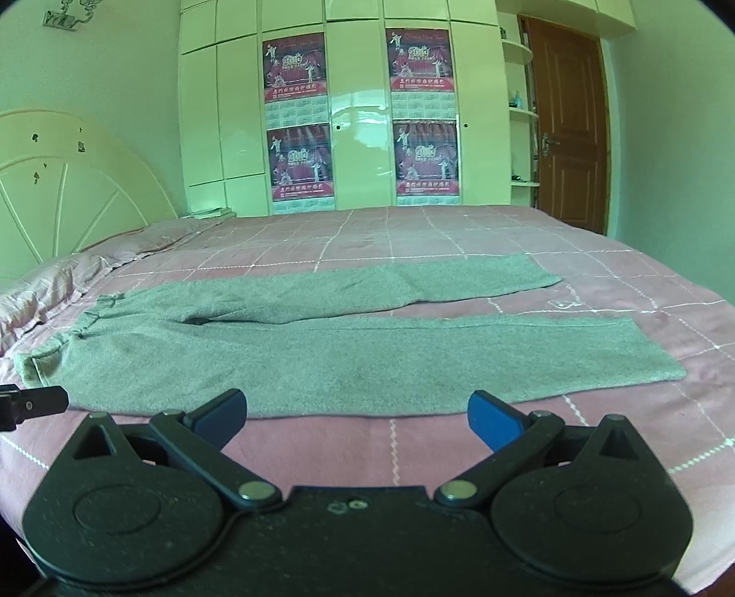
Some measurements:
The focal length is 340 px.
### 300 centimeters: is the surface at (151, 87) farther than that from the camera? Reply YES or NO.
NO

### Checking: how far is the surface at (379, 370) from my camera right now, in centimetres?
32.6 centimeters

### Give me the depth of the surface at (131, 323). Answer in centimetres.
44.6 centimeters

